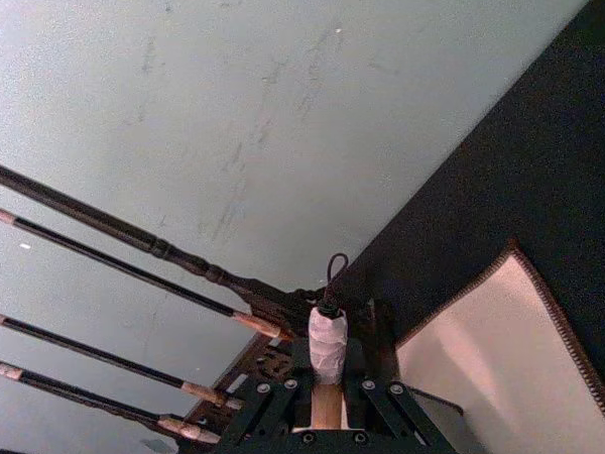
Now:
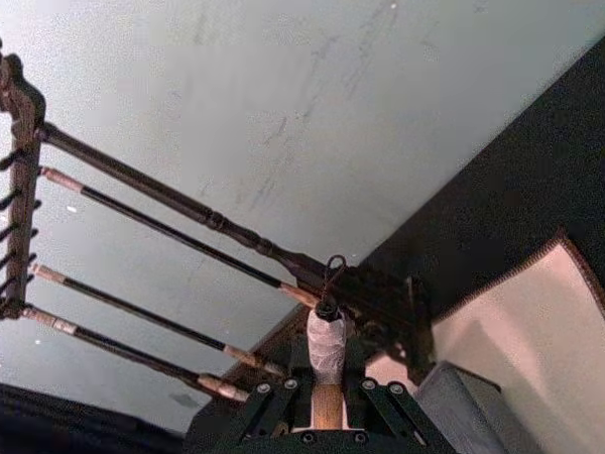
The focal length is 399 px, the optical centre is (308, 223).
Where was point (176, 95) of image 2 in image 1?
[129, 124]
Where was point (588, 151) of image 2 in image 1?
[533, 163]
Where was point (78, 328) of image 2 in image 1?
[23, 373]
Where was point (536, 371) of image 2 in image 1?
[496, 389]
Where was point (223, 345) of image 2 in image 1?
[181, 382]
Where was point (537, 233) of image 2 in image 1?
[491, 246]
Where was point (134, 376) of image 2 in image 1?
[101, 424]
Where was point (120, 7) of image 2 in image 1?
[66, 38]
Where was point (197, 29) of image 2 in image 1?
[145, 58]
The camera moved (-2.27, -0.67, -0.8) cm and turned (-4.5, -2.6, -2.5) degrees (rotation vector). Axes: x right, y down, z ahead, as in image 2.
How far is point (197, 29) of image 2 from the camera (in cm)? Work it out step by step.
Same point in image 1: (145, 58)
Lens distortion: small
With the camera's turn undone = (145, 58) rotated by (4.5, 2.6, 2.5) degrees = (168, 16)
Disparity in x = 168 - 197 = -29 px
Pixels from centre = 168 - 308 = -140 px
Depth = (focal length × move right - pixels from centre × move ahead) / disparity = (399 × (-2.27) - (-140) × (-0.8)) / (-29) = (-905.73 - 112) / (-29) = -1017.73 / (-29) = 35.1 cm
